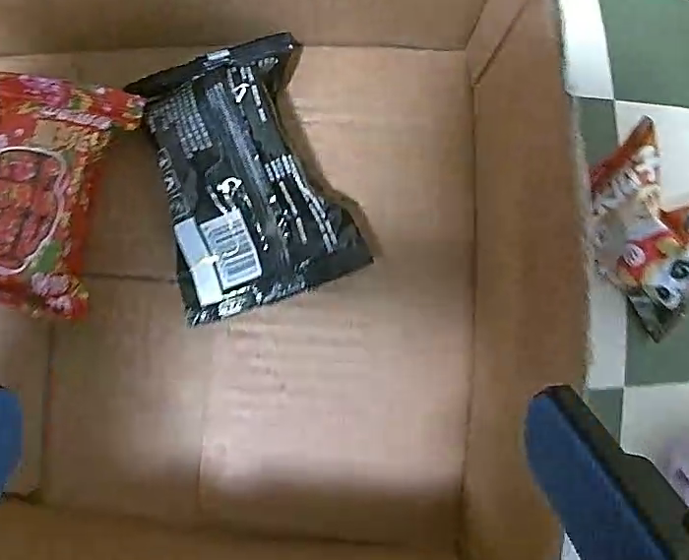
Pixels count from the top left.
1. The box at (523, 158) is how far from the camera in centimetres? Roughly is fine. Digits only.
21
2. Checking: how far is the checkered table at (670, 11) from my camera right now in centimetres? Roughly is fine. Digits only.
29
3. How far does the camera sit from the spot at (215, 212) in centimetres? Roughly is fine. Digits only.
25
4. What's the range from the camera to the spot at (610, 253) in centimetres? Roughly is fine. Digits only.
25
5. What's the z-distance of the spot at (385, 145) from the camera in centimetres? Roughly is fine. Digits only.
27
